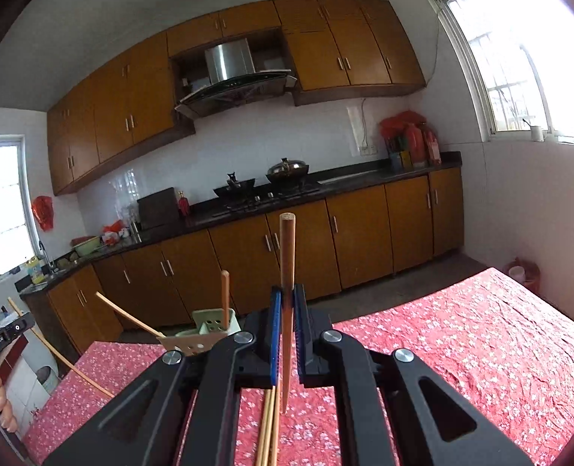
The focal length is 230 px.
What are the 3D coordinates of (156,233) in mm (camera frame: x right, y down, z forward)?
(-978, 5, 1548)

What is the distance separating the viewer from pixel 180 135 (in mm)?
1699

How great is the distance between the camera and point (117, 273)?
1.458 meters

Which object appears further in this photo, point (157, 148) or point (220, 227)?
point (157, 148)

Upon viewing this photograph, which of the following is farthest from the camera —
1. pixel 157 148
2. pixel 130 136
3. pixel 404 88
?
pixel 157 148

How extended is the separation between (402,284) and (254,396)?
1.519m

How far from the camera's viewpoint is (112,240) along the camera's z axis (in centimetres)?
175.8

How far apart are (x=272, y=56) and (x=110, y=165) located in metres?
1.770

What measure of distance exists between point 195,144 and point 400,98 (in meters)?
1.983

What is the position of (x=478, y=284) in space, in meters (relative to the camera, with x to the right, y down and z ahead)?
(0.476, 0.129, 0.419)

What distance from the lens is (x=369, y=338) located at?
401mm

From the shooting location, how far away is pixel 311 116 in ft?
5.977

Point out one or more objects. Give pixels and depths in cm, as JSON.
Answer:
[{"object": "red floral cloth", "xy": [457, 346], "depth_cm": 29.4}]

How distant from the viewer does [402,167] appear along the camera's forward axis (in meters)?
1.731

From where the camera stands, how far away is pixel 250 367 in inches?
2.43

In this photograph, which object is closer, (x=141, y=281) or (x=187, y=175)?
(x=141, y=281)

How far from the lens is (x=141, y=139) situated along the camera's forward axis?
1.420 meters

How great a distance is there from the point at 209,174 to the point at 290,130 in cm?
79.2
